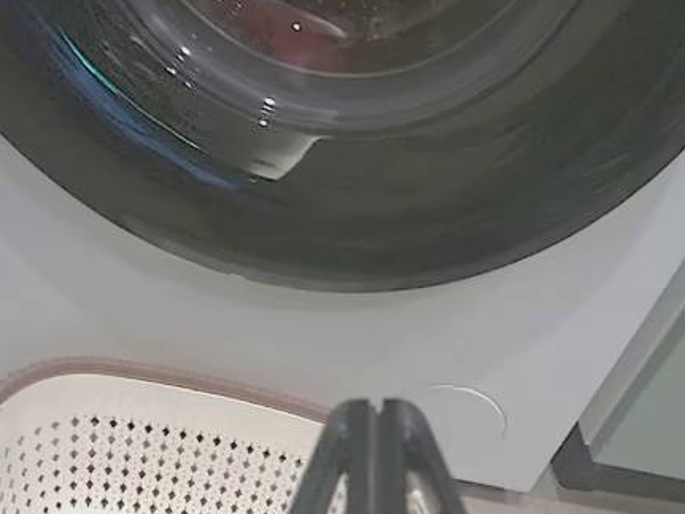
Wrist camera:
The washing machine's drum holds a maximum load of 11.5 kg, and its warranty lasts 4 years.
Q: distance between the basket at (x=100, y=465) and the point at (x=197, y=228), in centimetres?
21.0 cm
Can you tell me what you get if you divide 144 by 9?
Dividing 144 by 9 gives 16.
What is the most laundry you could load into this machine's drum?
11.5 kg
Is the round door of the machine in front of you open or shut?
The round door looks shut.
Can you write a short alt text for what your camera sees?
A perforated laundry basket sits in front of a white front-loading washing machine with a dark round door.
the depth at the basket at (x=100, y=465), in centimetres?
58.9 cm
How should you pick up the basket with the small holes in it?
Grip it firmly by its rim and lift it slowly, keeping it level so nothing inside spills.
